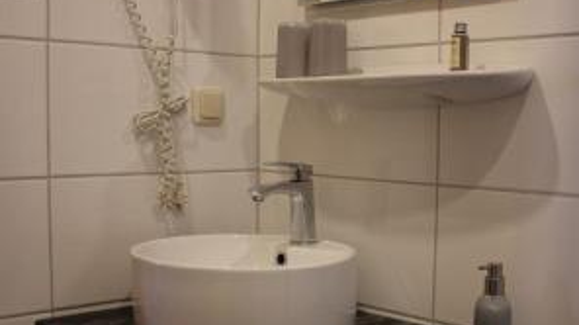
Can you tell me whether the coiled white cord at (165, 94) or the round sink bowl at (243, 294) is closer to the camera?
Pretty sure it's the round sink bowl.
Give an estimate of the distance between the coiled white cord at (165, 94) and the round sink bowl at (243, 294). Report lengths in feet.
approx 1.9 feet
